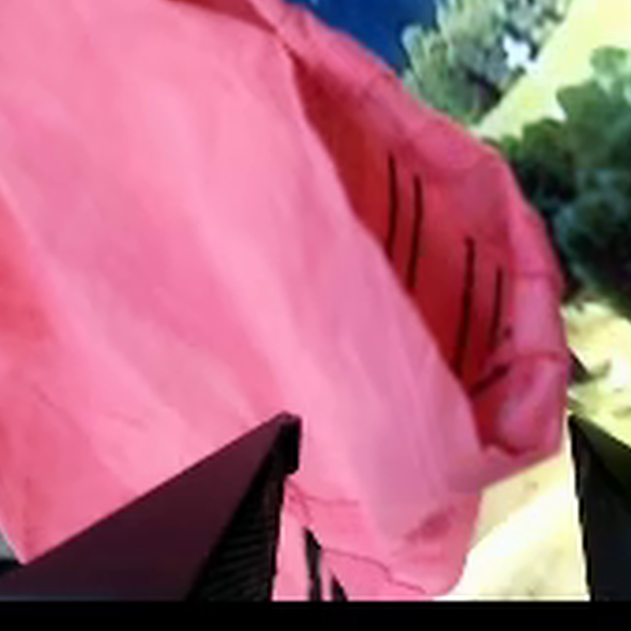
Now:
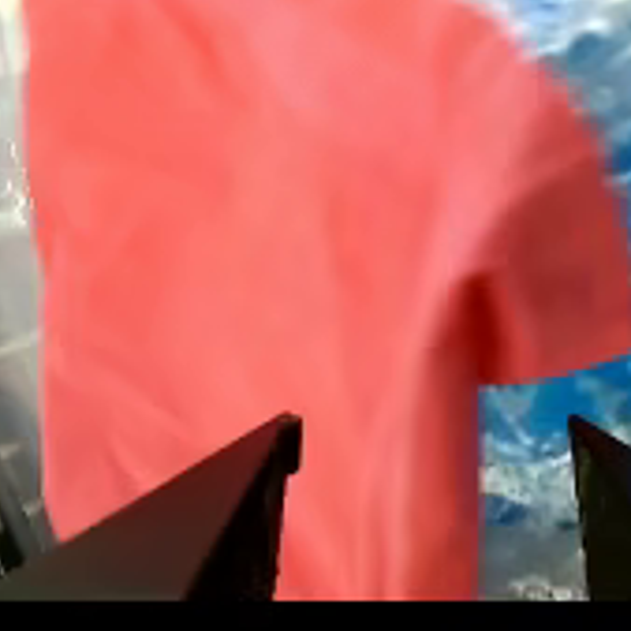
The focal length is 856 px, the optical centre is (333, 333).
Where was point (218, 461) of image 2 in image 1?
on the gripper
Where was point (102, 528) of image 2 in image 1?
on the gripper
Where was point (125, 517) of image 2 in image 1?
on the gripper
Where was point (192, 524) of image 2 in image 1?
on the gripper
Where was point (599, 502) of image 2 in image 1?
on the gripper
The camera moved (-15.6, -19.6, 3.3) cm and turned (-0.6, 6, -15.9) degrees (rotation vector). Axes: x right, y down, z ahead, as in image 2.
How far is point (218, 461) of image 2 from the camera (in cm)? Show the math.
In image 1: it moves with the camera, so can't triangulate
Depth ≈ 14.3 cm
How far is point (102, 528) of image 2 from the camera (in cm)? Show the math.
In image 1: it moves with the camera, so can't triangulate
Depth ≈ 11.7 cm
